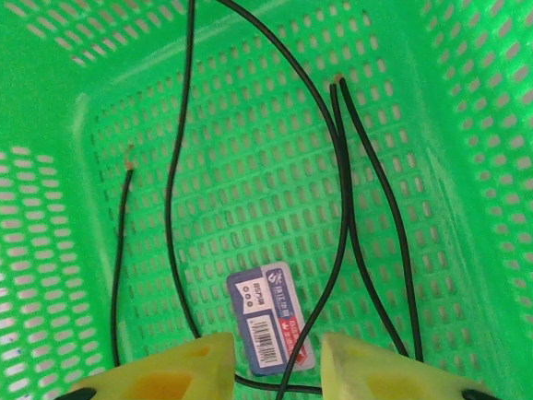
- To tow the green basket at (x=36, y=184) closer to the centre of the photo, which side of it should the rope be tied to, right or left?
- right
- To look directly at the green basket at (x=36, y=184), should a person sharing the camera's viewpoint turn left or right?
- left
